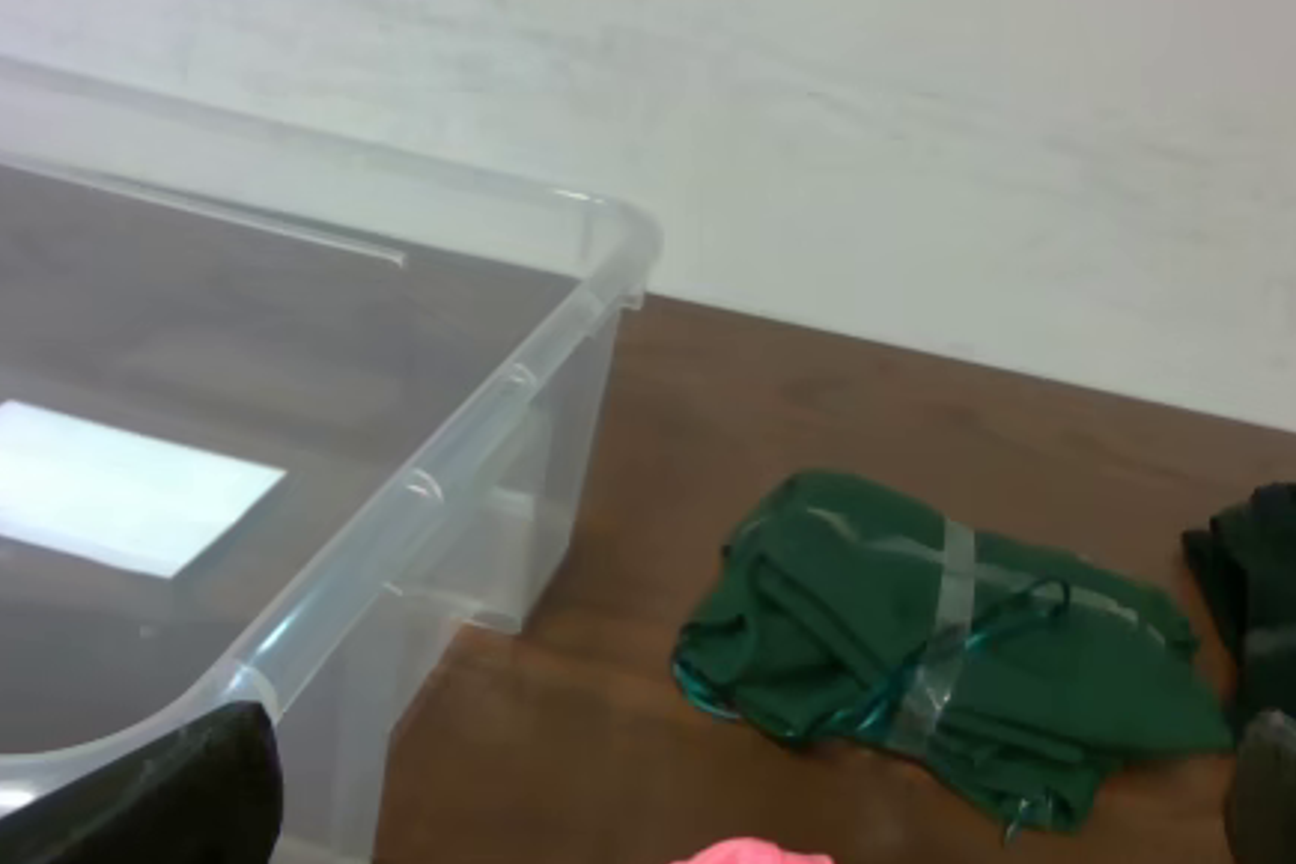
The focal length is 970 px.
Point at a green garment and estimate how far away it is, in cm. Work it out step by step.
Pixel: (808, 636)
Edges: (725, 574), (1203, 750)
Apparent span = √((1203 − 725)² + (750 − 574)²) = 509 px
Actual span ≈ 16.3 cm
Distance from the camera = focal length × actual span / apparent span = 970 × 16.3 / 509 = 31.1 cm
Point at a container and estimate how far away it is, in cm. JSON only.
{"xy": [314, 305], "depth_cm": 37.4}
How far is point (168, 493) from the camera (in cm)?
36.0
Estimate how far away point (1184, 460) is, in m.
0.561
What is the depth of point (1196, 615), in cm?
43.0
